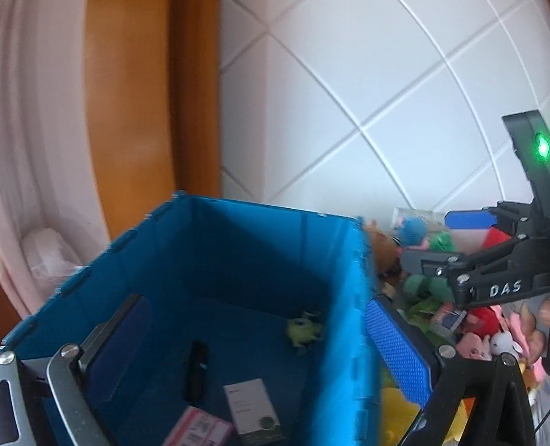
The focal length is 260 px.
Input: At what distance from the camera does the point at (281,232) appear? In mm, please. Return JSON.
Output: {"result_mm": 550}
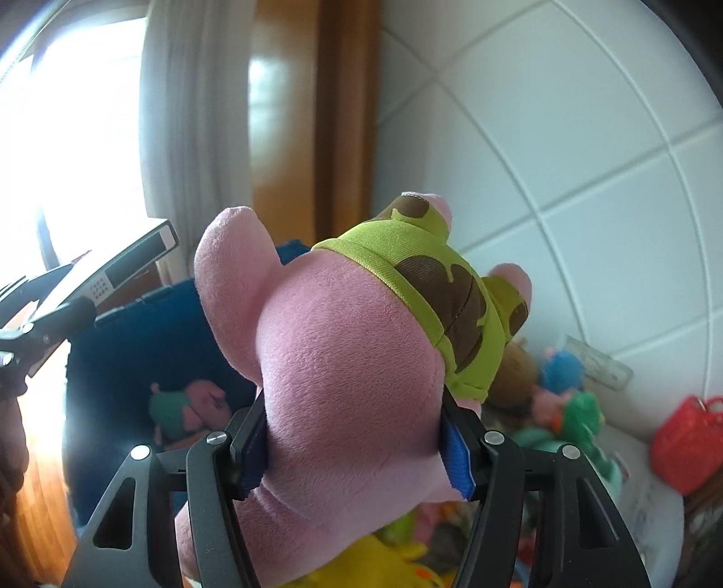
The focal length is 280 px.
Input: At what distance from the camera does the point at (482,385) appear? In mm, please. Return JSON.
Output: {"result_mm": 133}
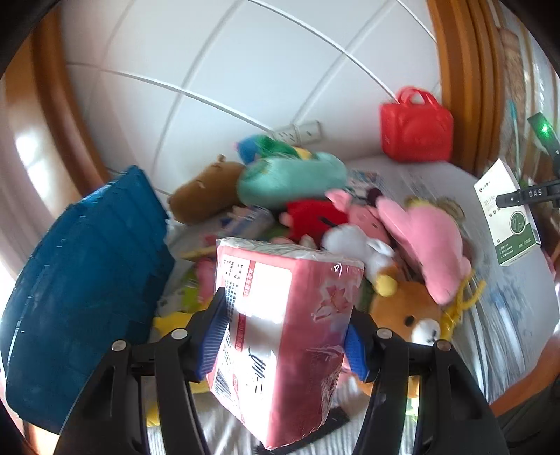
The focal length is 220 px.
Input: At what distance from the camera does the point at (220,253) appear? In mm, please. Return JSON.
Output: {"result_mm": 123}
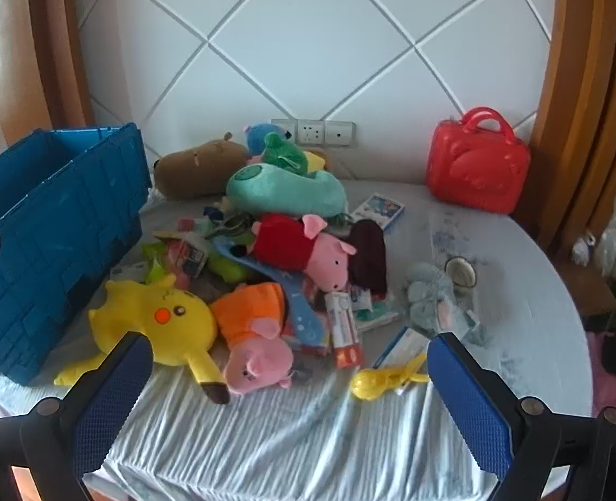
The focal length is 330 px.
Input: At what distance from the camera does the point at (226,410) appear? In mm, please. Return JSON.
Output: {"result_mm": 491}
